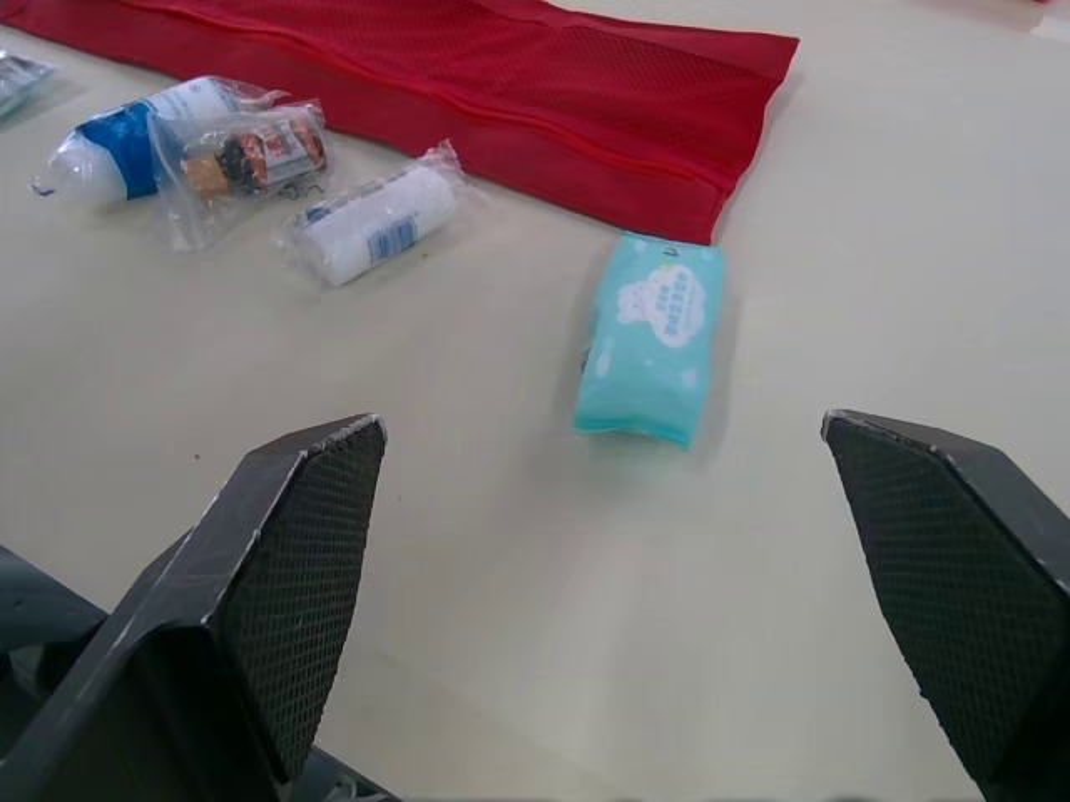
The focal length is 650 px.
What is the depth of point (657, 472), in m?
0.221
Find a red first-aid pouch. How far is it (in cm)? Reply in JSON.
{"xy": [619, 121], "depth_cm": 34.8}
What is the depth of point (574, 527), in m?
0.207
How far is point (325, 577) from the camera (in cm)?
7.6
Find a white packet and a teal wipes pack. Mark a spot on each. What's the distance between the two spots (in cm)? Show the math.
White packet: at (221, 166), depth ≈ 29.6 cm
Teal wipes pack: at (644, 385), depth ≈ 22.2 cm
Difference across the image ≈ 20.8 cm
Depth difference = 29.6 - 22.2 = 7.4 cm
Total distance = √(difference across the image² + depth difference²) = √(20.8² + 7.4²) = 22.1 cm
